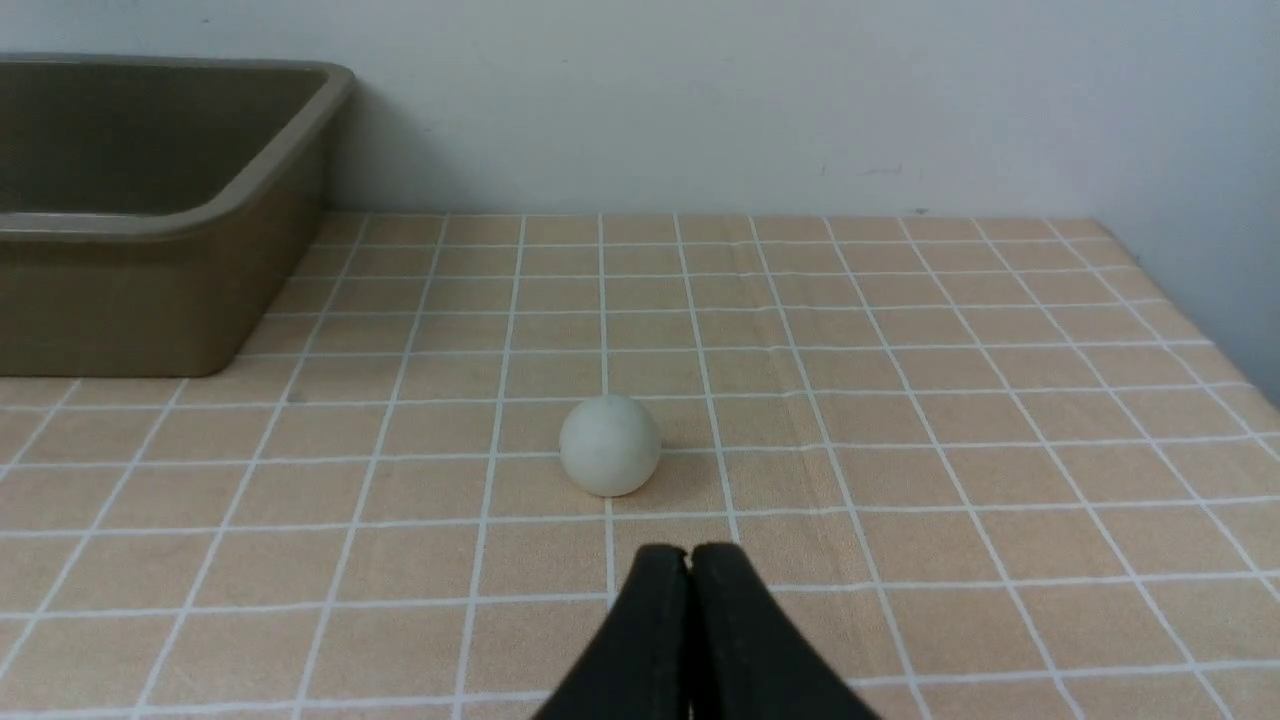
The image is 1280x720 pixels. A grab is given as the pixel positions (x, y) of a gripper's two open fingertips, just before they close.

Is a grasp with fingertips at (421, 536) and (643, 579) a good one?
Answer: No

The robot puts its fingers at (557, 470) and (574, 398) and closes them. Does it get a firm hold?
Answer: No

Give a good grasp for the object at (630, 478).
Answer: [[513, 449], [708, 492]]

